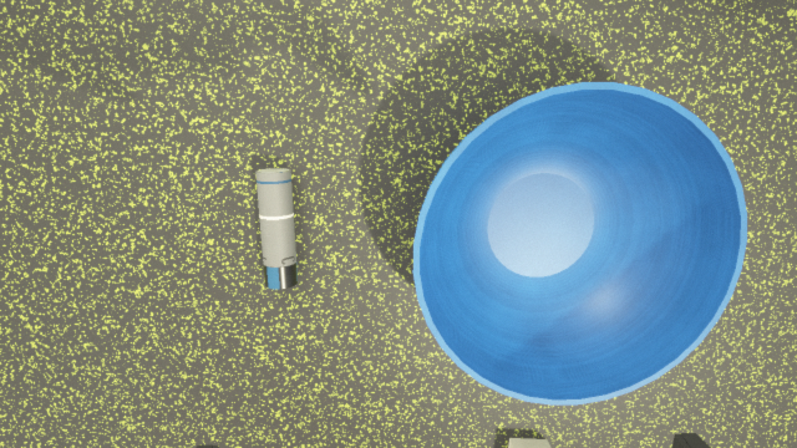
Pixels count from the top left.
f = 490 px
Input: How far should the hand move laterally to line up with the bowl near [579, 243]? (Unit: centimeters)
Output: The arm's lateral step to align the jaws with the bowl near [579, 243] is 9.6cm right.
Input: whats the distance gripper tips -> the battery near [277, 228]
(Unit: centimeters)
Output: The gap between the jaw tips and the battery near [277, 228] is about 17.3cm.
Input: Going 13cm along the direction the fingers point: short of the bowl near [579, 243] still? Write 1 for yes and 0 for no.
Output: 1
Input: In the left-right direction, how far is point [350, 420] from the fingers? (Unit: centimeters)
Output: The off-center distance of point [350, 420] from the gripper centerline is 4.0cm left.
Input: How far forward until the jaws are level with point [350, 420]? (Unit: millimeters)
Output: The axial distance from the jaws to point [350, 420] is 157mm.
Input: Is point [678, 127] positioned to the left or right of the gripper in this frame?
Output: For alignment with point [678, 127], the direction of travel is right.
